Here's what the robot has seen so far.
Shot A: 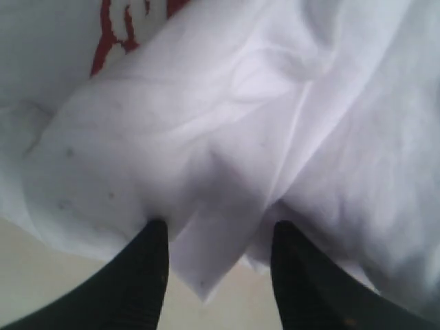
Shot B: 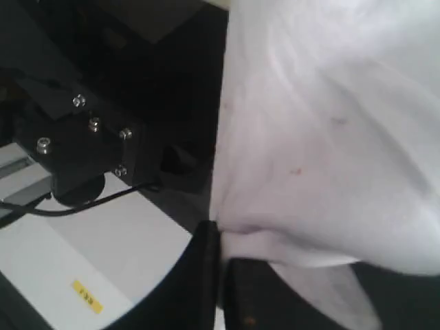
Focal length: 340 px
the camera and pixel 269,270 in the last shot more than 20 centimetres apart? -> No
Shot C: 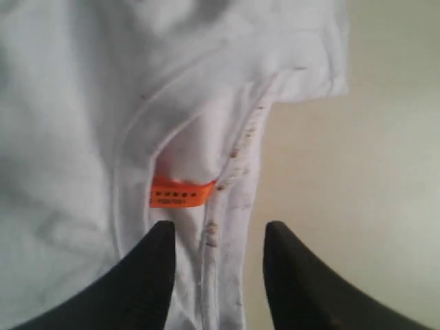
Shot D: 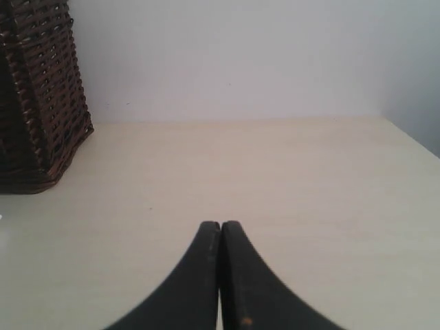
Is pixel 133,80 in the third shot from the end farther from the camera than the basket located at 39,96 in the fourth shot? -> No
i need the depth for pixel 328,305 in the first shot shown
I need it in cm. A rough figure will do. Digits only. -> 7
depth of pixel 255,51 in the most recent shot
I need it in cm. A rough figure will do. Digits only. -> 65
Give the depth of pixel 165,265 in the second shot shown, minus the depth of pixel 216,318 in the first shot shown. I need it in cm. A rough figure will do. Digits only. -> 24
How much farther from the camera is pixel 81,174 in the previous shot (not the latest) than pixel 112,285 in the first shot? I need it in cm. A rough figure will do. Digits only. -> 11
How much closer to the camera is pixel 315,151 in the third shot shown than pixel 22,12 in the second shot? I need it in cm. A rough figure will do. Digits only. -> 13
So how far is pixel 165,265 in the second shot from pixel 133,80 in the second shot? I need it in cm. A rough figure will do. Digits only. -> 24
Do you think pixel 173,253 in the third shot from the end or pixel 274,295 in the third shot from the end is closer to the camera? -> pixel 274,295 in the third shot from the end
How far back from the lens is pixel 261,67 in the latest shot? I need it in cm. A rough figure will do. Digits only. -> 67
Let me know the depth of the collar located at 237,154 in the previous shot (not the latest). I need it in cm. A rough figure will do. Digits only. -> 20
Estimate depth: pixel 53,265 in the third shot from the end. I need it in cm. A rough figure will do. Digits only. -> 44
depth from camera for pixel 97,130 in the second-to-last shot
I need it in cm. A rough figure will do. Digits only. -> 19
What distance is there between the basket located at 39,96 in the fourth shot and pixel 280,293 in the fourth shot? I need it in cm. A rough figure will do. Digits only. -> 47
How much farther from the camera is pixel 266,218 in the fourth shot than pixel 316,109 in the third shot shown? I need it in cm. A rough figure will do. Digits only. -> 21
